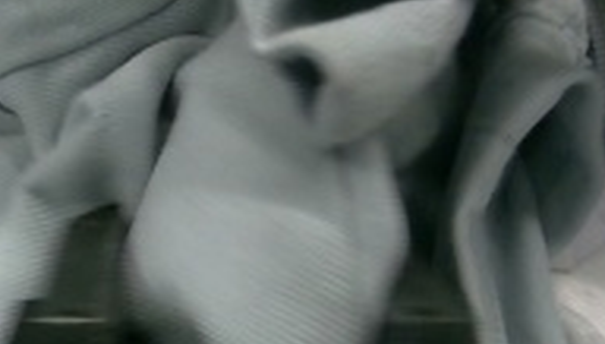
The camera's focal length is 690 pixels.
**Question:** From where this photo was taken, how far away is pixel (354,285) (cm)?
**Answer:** 7.9cm

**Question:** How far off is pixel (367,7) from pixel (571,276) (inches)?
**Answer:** 2.6in

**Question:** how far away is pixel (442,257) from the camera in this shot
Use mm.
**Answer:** 93mm

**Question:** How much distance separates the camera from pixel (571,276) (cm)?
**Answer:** 12.3cm

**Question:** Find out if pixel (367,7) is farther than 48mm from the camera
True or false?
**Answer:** true

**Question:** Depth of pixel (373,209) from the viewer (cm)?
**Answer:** 8.3cm

